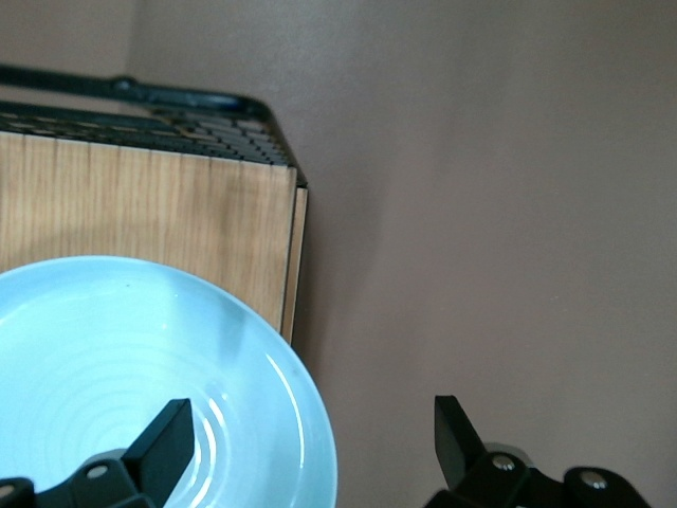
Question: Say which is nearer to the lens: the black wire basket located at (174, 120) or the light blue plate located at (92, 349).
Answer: the black wire basket

